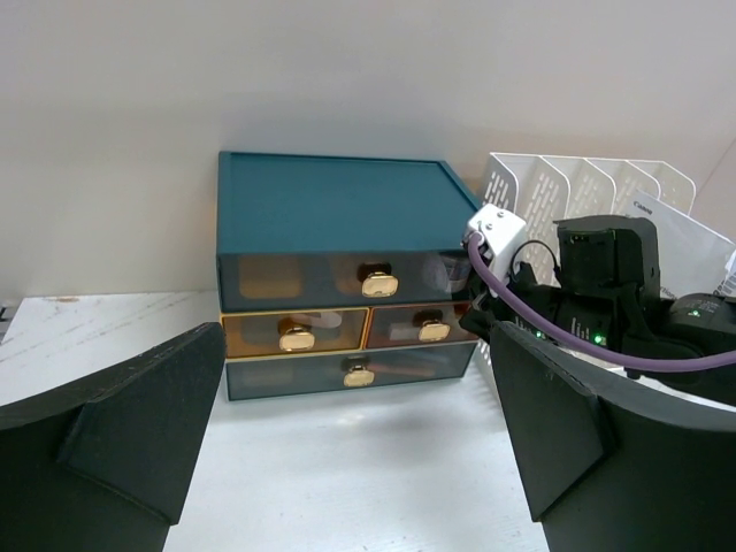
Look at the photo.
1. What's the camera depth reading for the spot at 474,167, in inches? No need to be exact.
27 in
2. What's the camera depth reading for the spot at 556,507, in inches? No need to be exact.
4 in
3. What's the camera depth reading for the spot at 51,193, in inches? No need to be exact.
22 in
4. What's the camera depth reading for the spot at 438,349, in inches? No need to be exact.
23 in
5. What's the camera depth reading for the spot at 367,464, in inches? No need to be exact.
21 in
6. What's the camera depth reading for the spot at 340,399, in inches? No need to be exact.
23 in
